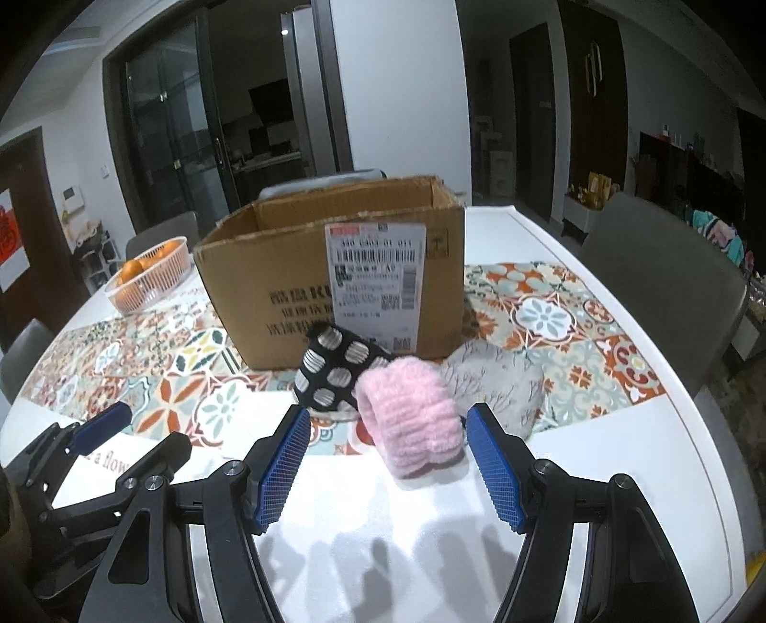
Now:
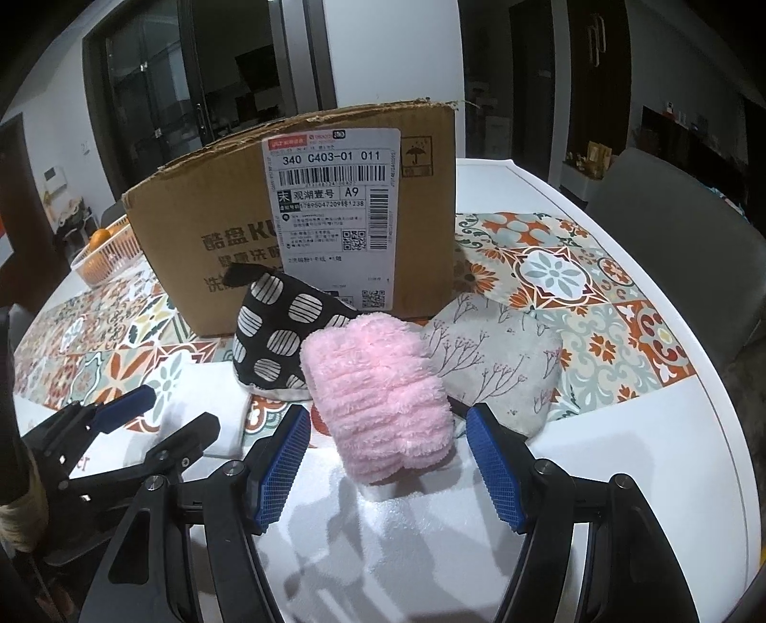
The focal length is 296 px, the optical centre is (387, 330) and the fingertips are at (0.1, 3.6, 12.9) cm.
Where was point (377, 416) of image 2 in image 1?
[414, 424]
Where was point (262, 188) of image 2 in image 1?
[322, 261]
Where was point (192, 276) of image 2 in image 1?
[255, 321]
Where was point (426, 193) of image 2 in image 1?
[443, 269]
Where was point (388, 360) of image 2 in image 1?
[420, 389]
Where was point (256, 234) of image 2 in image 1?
[315, 294]
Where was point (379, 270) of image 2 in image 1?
[407, 323]
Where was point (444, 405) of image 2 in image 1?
[456, 417]
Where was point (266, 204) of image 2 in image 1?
[326, 273]
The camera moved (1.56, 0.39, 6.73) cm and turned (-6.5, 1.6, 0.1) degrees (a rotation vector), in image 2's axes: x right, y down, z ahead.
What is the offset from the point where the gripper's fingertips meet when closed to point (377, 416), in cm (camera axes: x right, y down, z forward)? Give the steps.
Same point in image 1: (414, 424)
Lens distortion: too large to triangulate
Estimated depth ≈ 11.0 cm
Right of the camera = (x - centre x) × depth / focal length = (377 - 387) × 11.0 / 296 = -0.4 cm
Down from the camera = (y - centre y) × depth / focal length = (416 - 330) × 11.0 / 296 = 3.2 cm
From the fingertips = (right, down, depth) - fingertips = (-0.4, 3.2, 11.0) - (0.1, 3.6, 12.9) = (-0.5, -0.4, -1.9) cm
Between the fingers? yes
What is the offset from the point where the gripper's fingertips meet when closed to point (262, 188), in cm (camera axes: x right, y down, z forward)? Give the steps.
Same point in image 1: (322, 261)
Lens distortion: too large to triangulate
Estimated depth ≈ 14.2 cm
Right of the camera ≈ -7.0 cm
Down from the camera ≈ -8.0 cm
From the fingertips = (right, down, depth) - fingertips = (-7.0, -8.0, 14.2) - (0.1, 3.6, 12.9) = (-7.1, -11.6, 1.3) cm
Between the fingers? no
